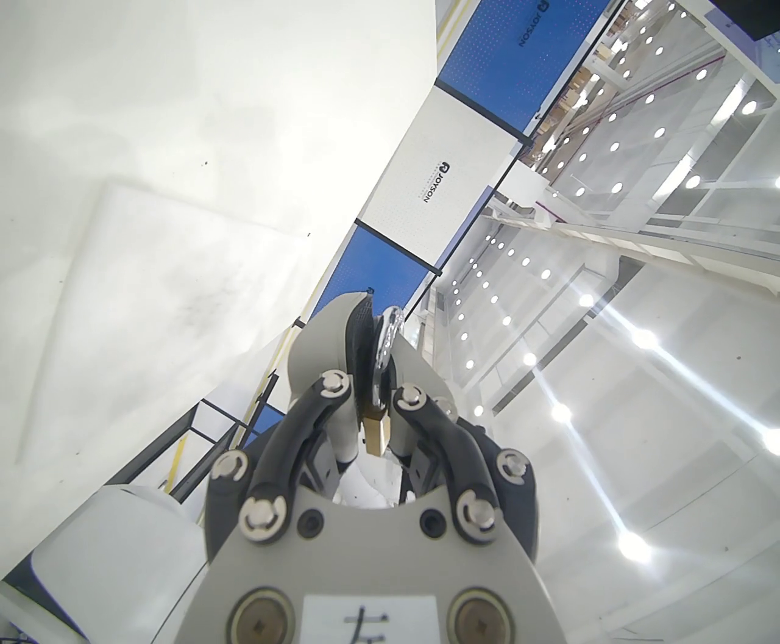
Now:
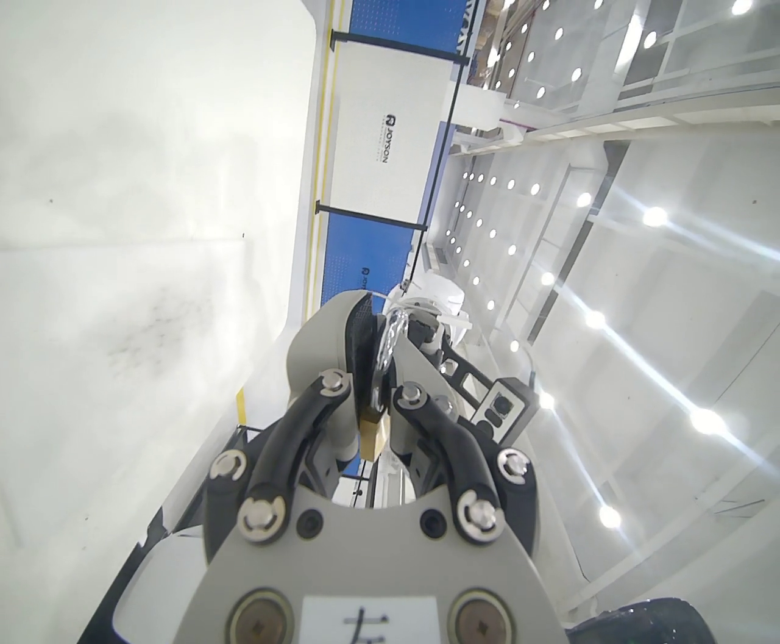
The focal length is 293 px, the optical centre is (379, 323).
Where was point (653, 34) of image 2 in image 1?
[697, 178]
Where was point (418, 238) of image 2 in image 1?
[430, 279]
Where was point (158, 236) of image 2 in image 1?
[256, 220]
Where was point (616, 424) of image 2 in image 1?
[549, 519]
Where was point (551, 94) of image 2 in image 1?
[589, 196]
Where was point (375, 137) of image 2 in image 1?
[425, 176]
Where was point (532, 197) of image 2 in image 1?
[540, 280]
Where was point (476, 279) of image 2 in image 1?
[465, 335]
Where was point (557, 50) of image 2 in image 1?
[608, 160]
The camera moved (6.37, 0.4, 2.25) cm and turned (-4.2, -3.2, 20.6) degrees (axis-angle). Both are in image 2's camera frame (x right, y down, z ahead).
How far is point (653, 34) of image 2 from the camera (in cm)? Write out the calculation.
Match in image 1: (697, 178)
Lens distortion: too large to triangulate
Estimated depth ≈ 453.2 cm
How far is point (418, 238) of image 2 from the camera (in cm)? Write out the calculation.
Match in image 1: (430, 279)
Lens distortion: small
Without the rotation = (430, 279) rotated by (4.2, 3.2, -20.6) degrees = (424, 238)
Disparity in x = 424 - 418 = 6 px, too small to triangulate
Estimated depth ≈ 329.5 cm
